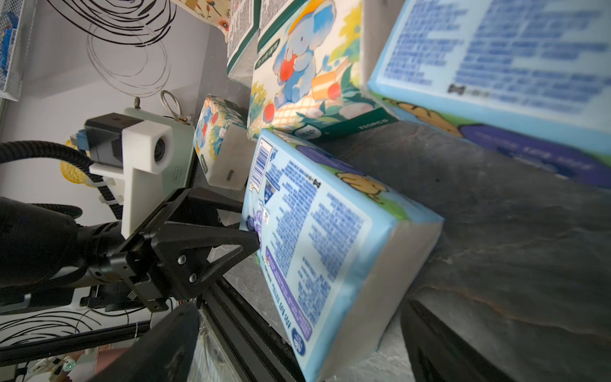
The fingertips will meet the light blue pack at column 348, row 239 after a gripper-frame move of 2.1 cm right, 2.8 cm up and 1.2 cm forward.
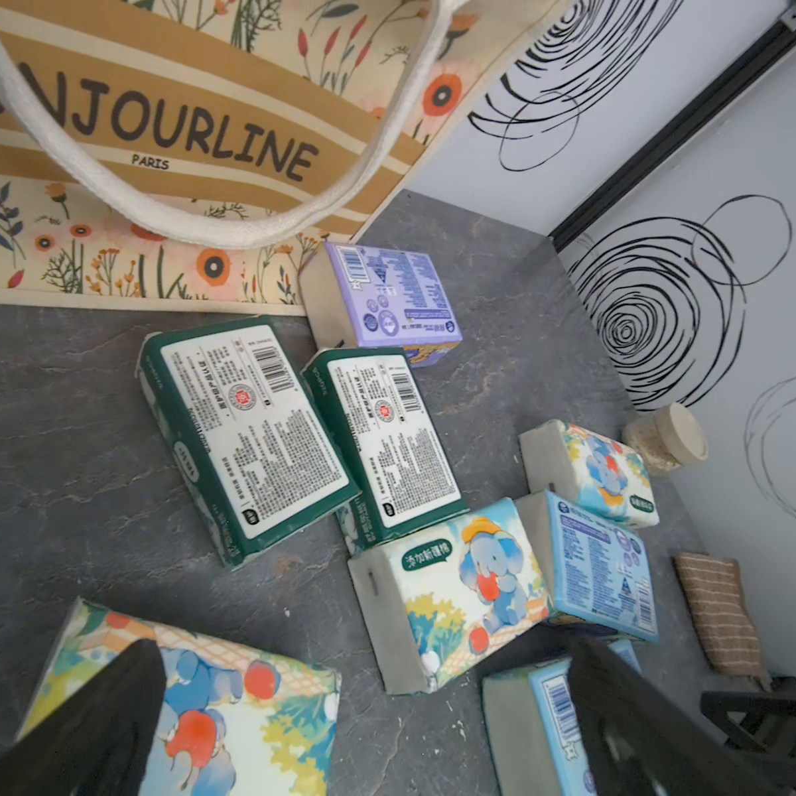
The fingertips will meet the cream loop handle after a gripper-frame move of 10.2 cm left, 6.2 cm up and 18.4 cm forward.
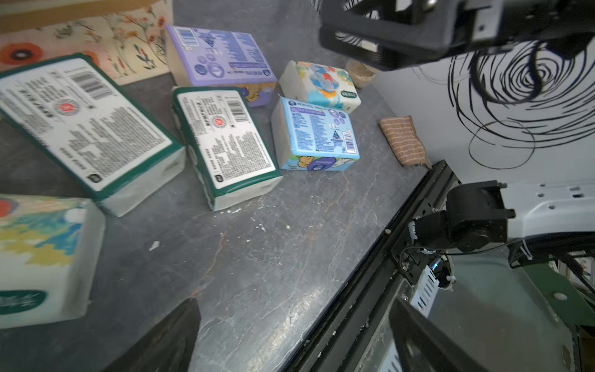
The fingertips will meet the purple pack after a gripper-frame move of 11.6 cm left, 11.0 cm up and 27.3 cm forward.
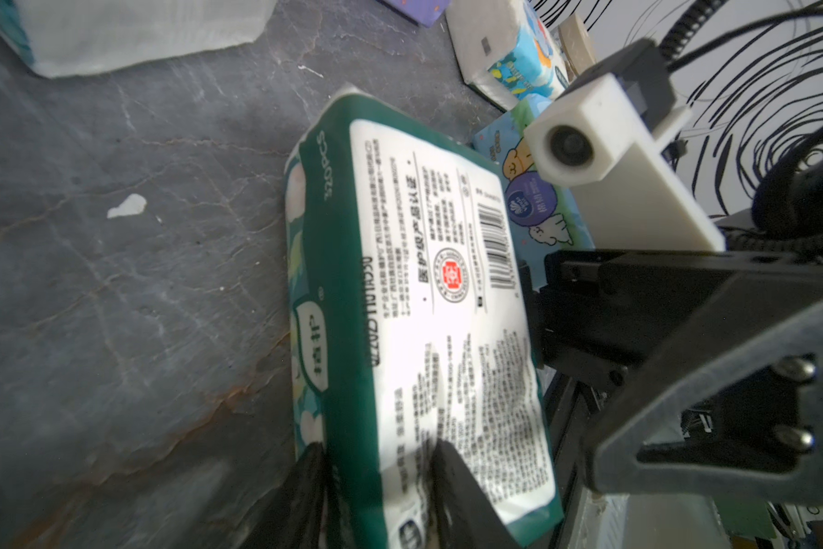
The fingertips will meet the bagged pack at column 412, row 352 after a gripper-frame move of 0.9 cm right, 3.0 cm up and 0.8 cm forward.
